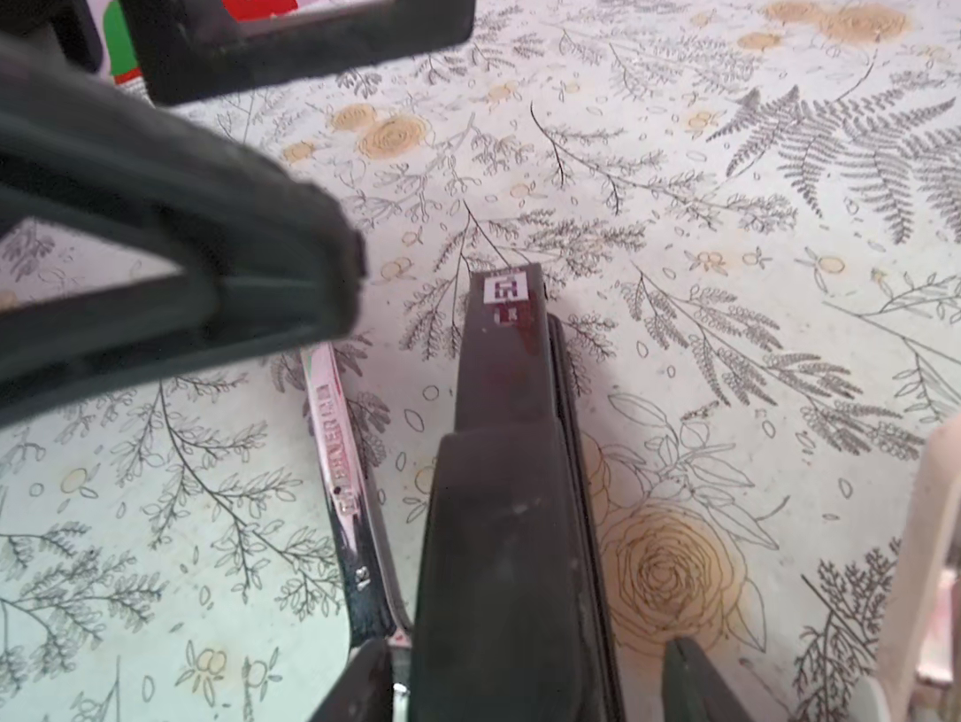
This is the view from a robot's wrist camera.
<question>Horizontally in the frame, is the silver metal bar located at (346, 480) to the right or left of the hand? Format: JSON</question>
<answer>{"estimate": "left"}</answer>
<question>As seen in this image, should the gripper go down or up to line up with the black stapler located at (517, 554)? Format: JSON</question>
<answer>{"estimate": "up"}</answer>
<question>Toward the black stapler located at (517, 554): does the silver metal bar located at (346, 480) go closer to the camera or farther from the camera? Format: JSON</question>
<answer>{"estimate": "closer"}</answer>
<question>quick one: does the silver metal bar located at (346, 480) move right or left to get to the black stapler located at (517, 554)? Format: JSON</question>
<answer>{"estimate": "right"}</answer>
